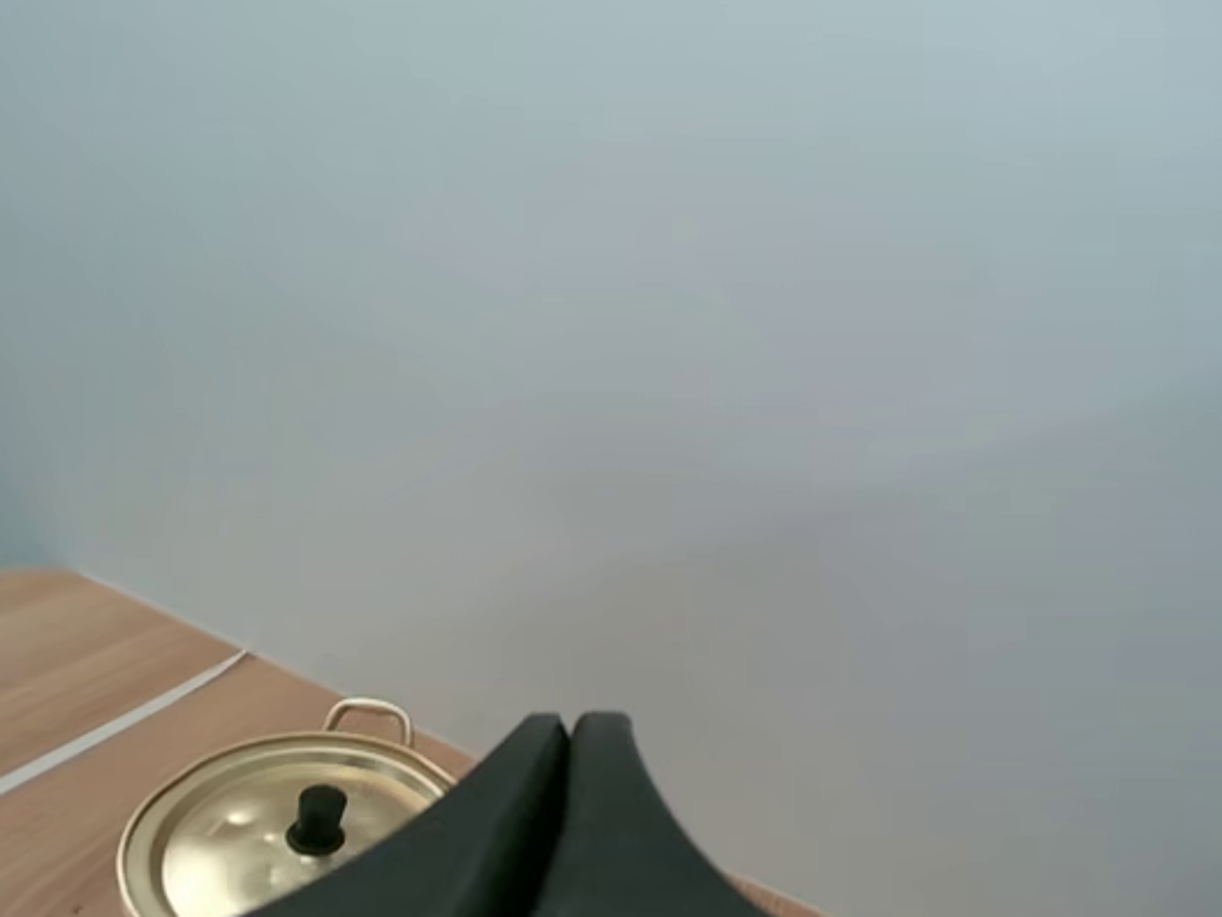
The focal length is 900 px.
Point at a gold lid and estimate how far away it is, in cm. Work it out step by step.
Position in the image: (225, 839)
Edges: (121, 888), (408, 744)
Size in the image = √((408 − 121)² + (888 − 744)²) = 321 px
True size ≈ 15.8 cm
Distance = focal length × true size / size in the image = 900 × 15.8 / 321 = 44.3 cm
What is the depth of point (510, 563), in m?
0.60
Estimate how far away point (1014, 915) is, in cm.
55.1
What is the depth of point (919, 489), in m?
0.50
